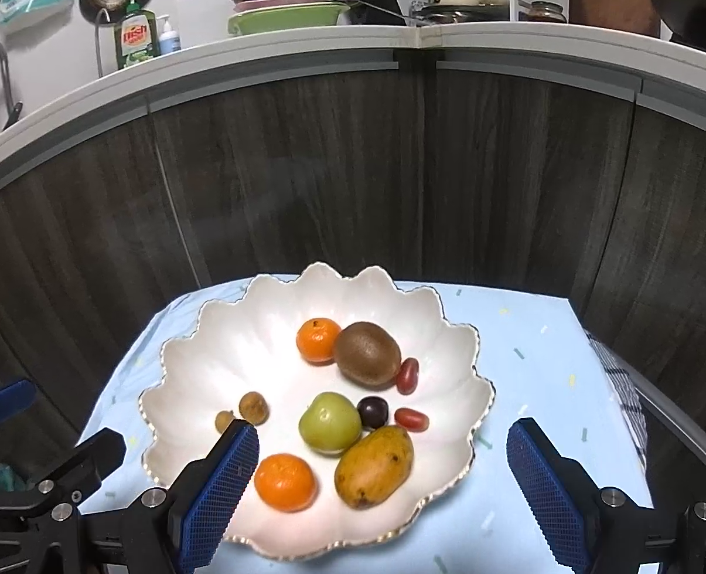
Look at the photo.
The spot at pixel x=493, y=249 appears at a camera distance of 549 millimeters.
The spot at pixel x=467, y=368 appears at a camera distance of 274 millimeters.
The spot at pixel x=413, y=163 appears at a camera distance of 638 millimeters.
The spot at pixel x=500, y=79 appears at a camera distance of 408 millimeters.
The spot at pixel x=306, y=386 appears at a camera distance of 333 millimeters.
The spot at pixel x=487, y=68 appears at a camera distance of 419 millimeters.
